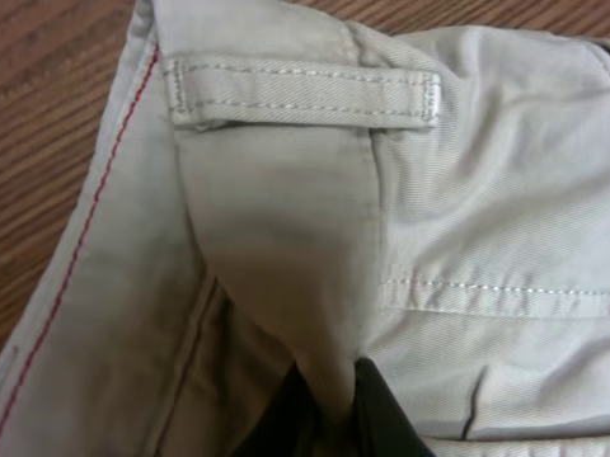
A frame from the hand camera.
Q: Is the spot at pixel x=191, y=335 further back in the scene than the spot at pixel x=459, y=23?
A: no
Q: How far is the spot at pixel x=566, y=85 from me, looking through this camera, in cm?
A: 9.4 centimetres
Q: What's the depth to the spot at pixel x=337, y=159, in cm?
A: 9.6 centimetres
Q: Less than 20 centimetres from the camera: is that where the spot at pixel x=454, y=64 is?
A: yes
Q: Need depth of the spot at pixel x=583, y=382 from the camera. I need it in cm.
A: 9.5 centimetres
